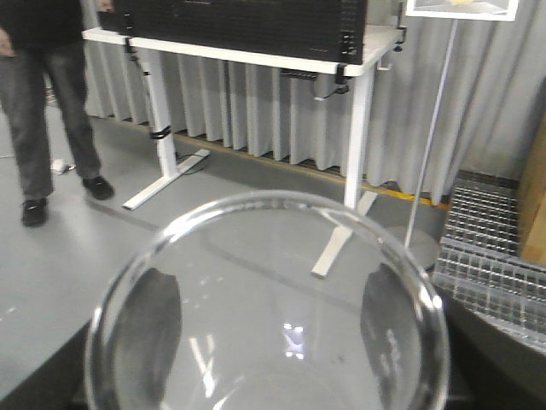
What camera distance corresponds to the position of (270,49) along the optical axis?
1383 millimetres

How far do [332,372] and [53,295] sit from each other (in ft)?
5.909

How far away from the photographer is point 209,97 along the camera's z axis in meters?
2.493

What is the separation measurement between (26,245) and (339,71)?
156.3 centimetres

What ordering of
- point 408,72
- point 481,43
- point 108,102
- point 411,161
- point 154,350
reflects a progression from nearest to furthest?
point 154,350, point 481,43, point 408,72, point 411,161, point 108,102

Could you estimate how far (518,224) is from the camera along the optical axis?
159.7 centimetres

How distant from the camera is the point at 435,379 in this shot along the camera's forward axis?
80 mm

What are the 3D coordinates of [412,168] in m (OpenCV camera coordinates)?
(0.690, -0.108, 2.073)

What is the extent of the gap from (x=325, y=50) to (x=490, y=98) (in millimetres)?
971

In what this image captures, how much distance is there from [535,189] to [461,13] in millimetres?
649

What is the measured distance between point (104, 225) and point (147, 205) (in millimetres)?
227

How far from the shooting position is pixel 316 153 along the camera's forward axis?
7.577 feet

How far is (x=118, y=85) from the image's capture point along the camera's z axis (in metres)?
2.849

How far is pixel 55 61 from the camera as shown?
5.799ft

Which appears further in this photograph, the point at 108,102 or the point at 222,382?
the point at 108,102

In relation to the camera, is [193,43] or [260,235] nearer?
[260,235]

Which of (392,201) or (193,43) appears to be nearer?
(193,43)

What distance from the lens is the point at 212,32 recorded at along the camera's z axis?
146.1cm

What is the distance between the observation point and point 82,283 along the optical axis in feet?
5.571

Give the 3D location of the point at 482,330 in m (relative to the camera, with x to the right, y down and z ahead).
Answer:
(0.043, 0.028, 0.086)

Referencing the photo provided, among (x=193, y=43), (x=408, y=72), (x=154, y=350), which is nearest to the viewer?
(x=154, y=350)

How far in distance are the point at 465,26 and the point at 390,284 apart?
188.0 centimetres

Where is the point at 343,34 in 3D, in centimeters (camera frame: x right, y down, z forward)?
(21.2, -46.1, 125.0)
